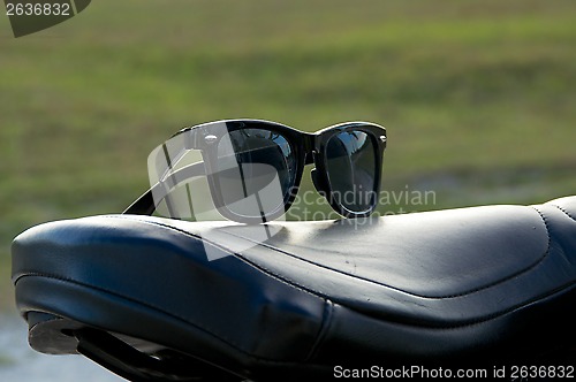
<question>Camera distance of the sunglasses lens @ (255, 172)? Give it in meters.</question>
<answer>approximately 1.058 m</answer>
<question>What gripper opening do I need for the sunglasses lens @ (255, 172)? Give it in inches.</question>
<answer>approximately 1.9 in</answer>
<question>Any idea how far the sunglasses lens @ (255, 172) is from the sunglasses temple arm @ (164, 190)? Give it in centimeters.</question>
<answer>approximately 8.3 cm</answer>
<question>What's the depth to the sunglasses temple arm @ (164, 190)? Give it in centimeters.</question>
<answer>approximately 111.4 cm</answer>
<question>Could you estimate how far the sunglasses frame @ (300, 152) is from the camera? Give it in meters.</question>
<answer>approximately 1.078 m</answer>
